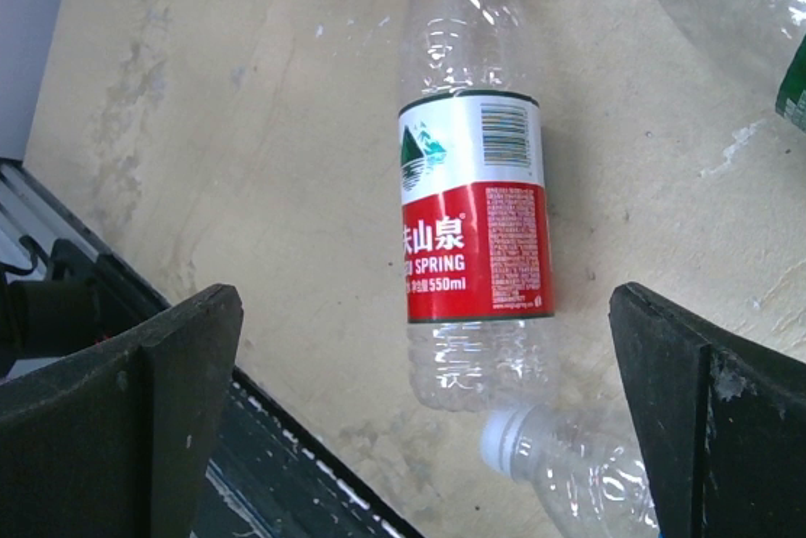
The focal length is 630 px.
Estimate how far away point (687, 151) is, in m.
0.254
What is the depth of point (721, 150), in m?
0.246
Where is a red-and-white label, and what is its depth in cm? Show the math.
Position in the image: (467, 132)
Edge pixels: (464, 91), (481, 317)
Apparent size = √((481 − 464)² + (317 − 91)²) = 227 px
Actual size ≈ 8.9 cm
Distance = focal length × actual size / apparent size = 630 × 8.9 / 227 = 24.7 cm
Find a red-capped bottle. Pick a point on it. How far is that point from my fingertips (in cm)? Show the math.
Where the fingertips would meet: pixel (424, 295), depth ≈ 15.0 cm
Red-capped bottle: pixel (484, 358), depth ≈ 23.8 cm
Ahead = object depth − fingertip depth = 23.8 − 15.0 = 8.8 cm
Right of the fingertips ≈ 2.2 cm
Down from the fingertips ≈ 3.4 cm
Straight-line distance = √(ahead² + right² + down²) = √(8.8² + 2.2² + 3.4²) = 9.7 cm
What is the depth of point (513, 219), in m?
0.246
